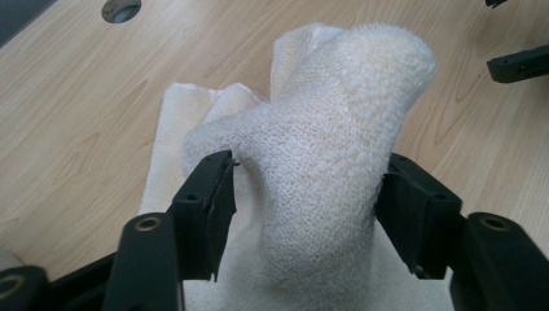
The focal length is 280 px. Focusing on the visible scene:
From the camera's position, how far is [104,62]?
12.09 inches

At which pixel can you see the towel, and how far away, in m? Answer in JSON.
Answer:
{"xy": [337, 117], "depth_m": 0.089}

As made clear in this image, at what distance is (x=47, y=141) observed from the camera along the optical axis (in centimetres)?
27.6

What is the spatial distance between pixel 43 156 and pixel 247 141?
0.273 metres

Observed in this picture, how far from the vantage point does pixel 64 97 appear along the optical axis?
29.4 centimetres

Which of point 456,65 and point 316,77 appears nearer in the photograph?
point 316,77

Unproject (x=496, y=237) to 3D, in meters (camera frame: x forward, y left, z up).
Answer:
(0.060, -0.048, -0.018)

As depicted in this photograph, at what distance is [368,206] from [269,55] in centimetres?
23.9

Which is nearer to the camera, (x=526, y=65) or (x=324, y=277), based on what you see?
(x=324, y=277)

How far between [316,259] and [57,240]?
25.3 centimetres

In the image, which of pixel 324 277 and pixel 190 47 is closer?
pixel 324 277

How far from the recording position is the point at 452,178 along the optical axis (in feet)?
0.764

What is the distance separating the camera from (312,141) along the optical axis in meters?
0.089

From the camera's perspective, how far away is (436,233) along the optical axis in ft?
0.235

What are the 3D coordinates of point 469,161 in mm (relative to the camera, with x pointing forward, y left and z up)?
(236, -165, -5)

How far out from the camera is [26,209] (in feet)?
0.827

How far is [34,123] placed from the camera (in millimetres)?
285

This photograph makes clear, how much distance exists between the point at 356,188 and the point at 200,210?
4.7cm
